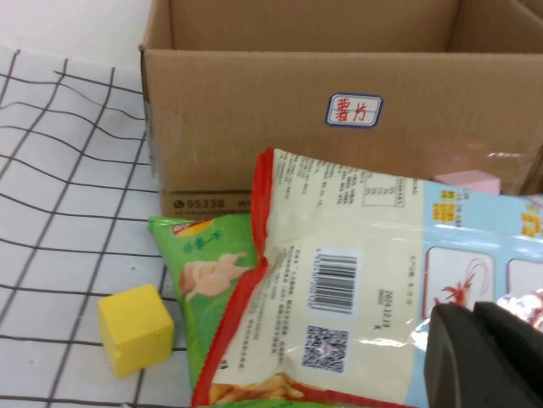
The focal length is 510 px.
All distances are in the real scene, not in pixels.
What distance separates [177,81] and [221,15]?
20.6 cm

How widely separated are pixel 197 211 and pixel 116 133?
16.3 cm

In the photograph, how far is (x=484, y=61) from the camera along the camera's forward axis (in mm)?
345

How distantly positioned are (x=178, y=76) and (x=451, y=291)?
21.3cm

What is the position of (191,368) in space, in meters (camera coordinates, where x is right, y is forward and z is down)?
(-0.045, 0.301, 0.092)

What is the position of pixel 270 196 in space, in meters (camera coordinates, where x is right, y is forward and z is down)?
(0.001, 0.296, -0.008)

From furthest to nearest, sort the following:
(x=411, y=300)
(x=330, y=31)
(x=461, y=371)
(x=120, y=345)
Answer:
(x=330, y=31) → (x=120, y=345) → (x=411, y=300) → (x=461, y=371)

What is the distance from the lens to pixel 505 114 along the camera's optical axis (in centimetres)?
37.0

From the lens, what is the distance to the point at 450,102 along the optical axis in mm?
361

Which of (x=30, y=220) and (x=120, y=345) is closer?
(x=120, y=345)

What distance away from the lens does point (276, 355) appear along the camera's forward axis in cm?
23.9

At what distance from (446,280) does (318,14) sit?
35.8 centimetres

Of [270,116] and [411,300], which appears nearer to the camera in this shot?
[411,300]

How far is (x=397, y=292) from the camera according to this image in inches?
9.43

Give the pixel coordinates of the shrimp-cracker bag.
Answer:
(355,281)

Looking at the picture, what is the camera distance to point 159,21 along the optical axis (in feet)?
1.386

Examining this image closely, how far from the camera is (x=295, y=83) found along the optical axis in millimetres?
344

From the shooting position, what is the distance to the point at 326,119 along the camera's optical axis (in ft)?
1.186
